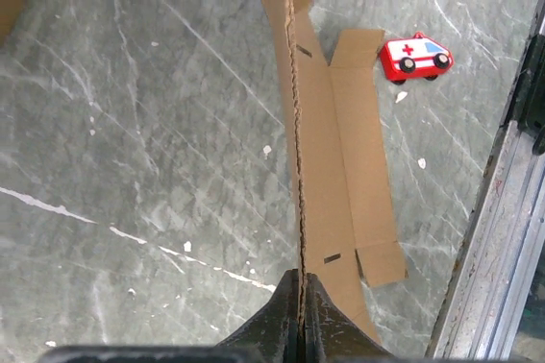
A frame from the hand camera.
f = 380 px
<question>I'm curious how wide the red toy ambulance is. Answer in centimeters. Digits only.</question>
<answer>3.8</answer>
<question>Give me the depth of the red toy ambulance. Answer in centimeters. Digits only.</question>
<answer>35.9</answer>
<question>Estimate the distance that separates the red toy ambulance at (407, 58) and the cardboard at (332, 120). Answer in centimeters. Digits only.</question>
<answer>9.6</answer>
